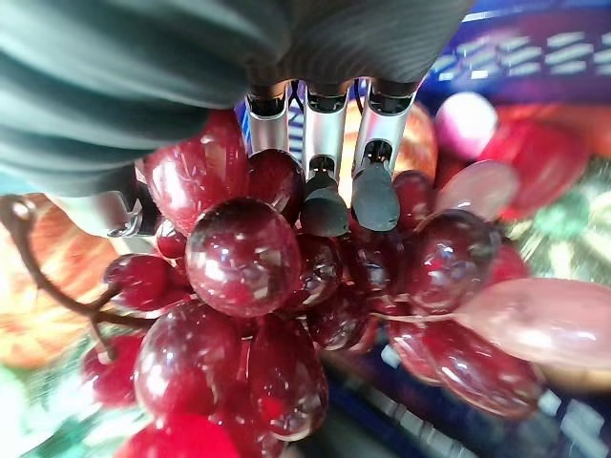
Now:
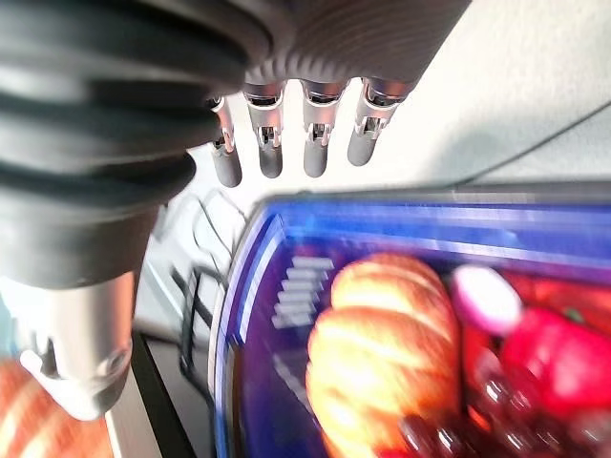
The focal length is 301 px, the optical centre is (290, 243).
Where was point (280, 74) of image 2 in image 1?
moved
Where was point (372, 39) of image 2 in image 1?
on the gripper
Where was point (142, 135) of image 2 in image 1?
on the gripper
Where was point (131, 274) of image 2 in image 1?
on the gripper
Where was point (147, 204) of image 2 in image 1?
on the gripper
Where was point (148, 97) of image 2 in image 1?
on the gripper
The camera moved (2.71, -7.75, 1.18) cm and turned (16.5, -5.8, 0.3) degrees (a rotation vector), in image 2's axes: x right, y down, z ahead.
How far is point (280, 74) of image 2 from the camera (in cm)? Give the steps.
Same point in image 1: it moved, so can't triangulate
Estimated depth ≈ 8.0 cm
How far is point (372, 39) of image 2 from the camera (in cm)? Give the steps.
Same point in image 1: it moves with the camera, so can't triangulate
Estimated depth ≈ 7.1 cm
